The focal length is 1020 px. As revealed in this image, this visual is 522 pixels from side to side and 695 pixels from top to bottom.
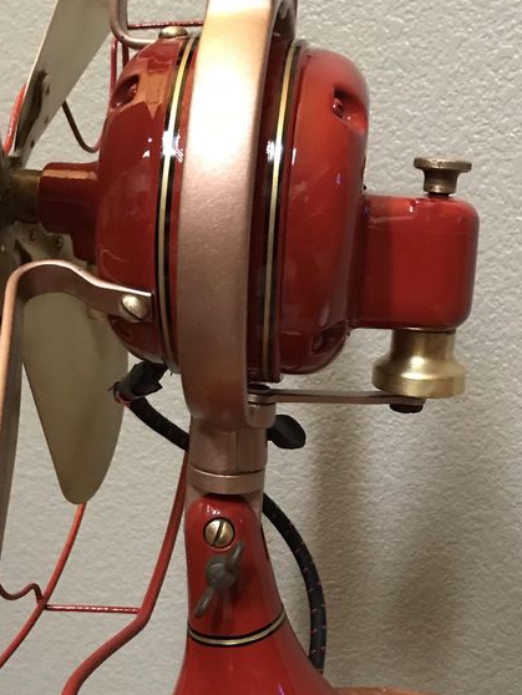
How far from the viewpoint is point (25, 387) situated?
3.16ft

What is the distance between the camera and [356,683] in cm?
92

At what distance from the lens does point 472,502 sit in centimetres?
83

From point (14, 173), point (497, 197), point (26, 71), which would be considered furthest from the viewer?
point (26, 71)

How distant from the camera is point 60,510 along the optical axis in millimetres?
1023

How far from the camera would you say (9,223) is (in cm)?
50

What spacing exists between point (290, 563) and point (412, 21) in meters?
0.47

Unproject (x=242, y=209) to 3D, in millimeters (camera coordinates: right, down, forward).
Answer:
(-7, -55, 415)

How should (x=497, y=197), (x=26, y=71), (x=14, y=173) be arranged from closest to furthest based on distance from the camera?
(x=14, y=173), (x=497, y=197), (x=26, y=71)

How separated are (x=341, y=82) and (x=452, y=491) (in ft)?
1.50

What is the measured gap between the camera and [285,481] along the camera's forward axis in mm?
884

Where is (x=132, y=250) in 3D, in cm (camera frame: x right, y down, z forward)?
(-6, -4, 45)

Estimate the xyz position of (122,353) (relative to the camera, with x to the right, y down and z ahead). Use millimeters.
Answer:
(-89, 4, 658)

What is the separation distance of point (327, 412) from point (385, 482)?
77 millimetres

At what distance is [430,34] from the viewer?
0.76 meters

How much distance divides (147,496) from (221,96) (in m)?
0.61

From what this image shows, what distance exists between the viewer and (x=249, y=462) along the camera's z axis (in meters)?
0.54

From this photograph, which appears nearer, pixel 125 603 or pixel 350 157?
pixel 350 157

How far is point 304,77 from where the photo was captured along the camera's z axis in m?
0.46

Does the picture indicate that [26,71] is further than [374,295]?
Yes

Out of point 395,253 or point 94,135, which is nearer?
point 395,253

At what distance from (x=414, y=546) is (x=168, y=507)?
0.79 ft

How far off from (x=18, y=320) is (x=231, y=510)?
0.56 feet
